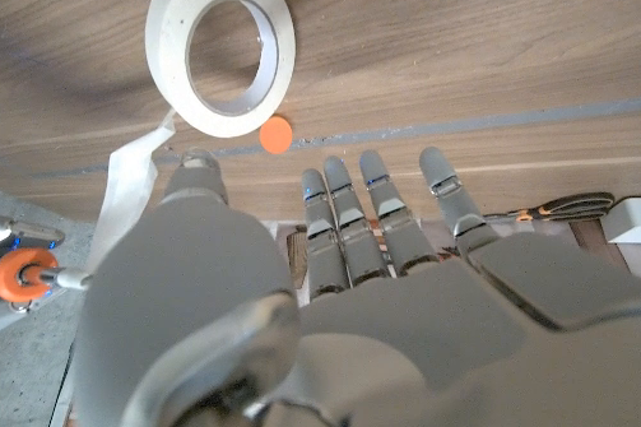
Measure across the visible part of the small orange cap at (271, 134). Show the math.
True size ≈ 4.1 cm
Opposite edges: (259, 134), (292, 134)
Size in the image = 292 − 259 = 33 px
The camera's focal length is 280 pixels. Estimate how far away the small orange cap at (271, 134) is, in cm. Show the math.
Depth = focal length × true size / size in the image = 280 × 4.1 / 33 = 34.8 cm
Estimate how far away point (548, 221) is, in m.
0.484
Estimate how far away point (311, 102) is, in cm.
33.4
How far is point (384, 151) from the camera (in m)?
0.395
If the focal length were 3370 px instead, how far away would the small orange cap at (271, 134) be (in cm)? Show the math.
Depth = focal length × true size / size in the image = 3370 × 4.1 / 33 = 418.7 cm
